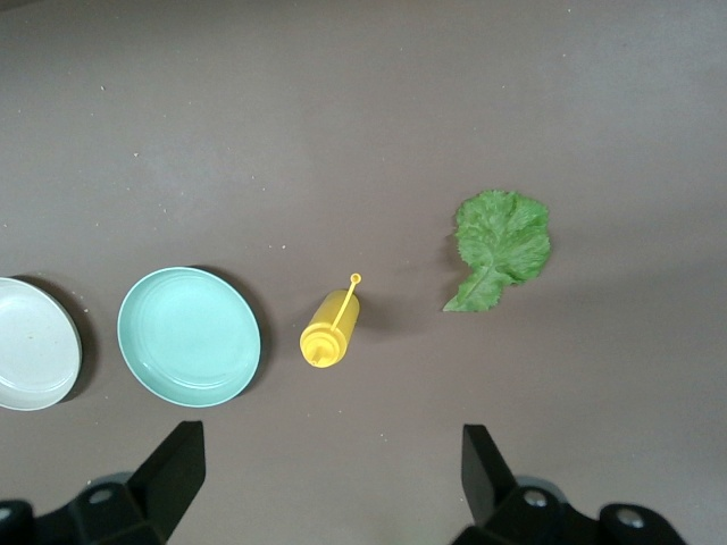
If someone crossed the floppy lettuce over to the gripper's opposite side, would it move right or left as seen by the camera? Answer: left
Suppose an object were set at the exact midpoint of the floppy lettuce and the yellow bottle at (326, 335). Would it show up right of the floppy lettuce in the image? Answer: no
